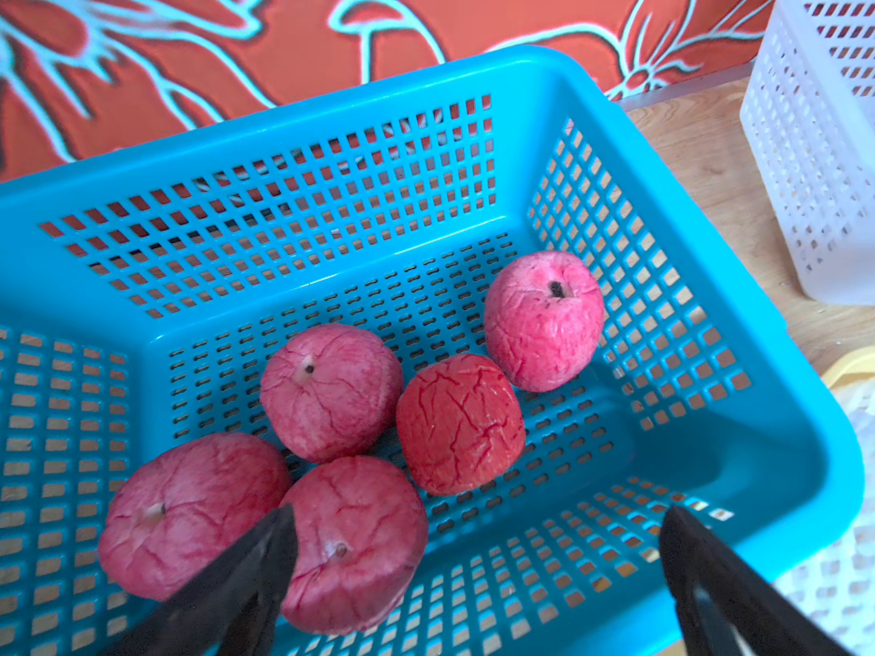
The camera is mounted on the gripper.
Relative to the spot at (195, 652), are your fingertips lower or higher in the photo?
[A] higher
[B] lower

A

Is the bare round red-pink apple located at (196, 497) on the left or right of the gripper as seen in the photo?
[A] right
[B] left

B

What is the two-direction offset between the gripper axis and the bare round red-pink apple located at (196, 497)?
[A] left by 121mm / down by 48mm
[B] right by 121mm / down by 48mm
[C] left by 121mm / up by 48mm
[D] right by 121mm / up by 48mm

A

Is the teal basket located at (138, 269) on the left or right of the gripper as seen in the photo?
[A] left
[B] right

A

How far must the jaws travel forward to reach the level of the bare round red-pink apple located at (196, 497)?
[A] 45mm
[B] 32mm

A

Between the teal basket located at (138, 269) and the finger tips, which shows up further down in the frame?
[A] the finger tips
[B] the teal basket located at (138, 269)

A

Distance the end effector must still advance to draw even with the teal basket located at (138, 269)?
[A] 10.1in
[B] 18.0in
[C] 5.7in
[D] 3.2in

C

